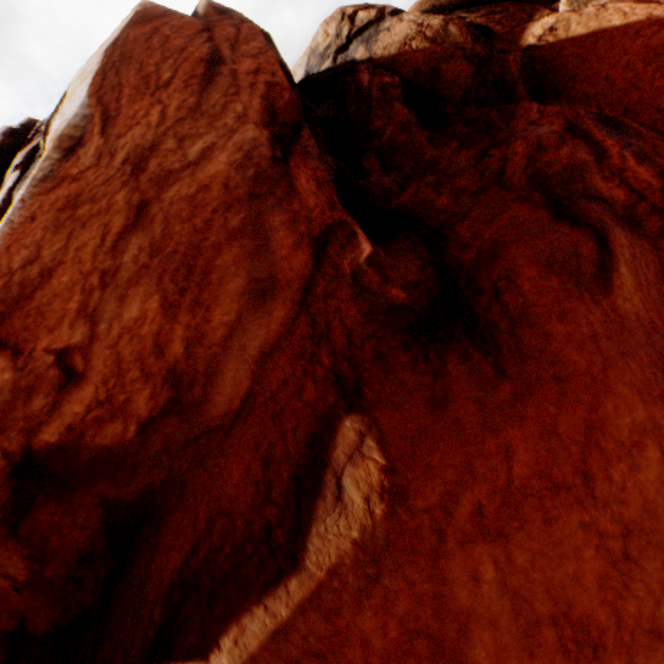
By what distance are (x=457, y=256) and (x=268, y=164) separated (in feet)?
4.98

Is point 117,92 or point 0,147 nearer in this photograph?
point 117,92

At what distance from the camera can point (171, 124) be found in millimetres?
3414

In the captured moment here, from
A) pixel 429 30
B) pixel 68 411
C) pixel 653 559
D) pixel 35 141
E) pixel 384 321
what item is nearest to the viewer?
pixel 653 559

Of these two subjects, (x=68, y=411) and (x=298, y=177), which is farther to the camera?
(x=298, y=177)

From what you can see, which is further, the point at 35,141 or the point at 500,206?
the point at 35,141

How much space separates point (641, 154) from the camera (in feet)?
11.4

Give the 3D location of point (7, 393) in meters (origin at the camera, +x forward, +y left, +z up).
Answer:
(3.00, 1.96, -0.36)

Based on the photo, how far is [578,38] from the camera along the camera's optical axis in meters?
5.29

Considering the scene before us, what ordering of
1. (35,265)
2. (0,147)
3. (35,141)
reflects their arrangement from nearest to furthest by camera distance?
(35,265)
(35,141)
(0,147)

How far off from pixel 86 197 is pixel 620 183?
12.8 ft

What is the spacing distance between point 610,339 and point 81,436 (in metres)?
3.07

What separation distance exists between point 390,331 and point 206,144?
2.01m

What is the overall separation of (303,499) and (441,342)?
1.00m

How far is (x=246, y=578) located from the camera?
7.22ft

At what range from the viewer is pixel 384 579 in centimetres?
188

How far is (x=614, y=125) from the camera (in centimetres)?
380

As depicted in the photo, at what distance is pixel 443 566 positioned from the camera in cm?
180

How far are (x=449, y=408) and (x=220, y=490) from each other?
4.23ft

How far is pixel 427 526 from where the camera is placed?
1.83 metres

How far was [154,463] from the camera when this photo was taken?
9.62 ft

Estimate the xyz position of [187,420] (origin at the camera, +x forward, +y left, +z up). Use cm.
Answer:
(290, 86, -52)

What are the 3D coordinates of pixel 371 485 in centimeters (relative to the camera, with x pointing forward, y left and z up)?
(196, -17, -63)
